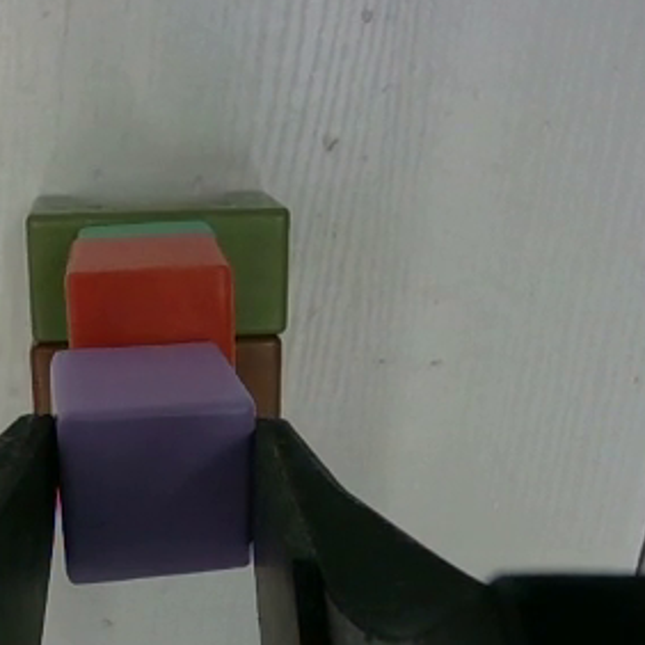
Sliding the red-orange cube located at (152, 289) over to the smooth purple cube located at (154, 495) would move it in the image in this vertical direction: down.
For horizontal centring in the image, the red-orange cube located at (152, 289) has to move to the right.
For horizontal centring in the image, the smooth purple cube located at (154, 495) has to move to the right.
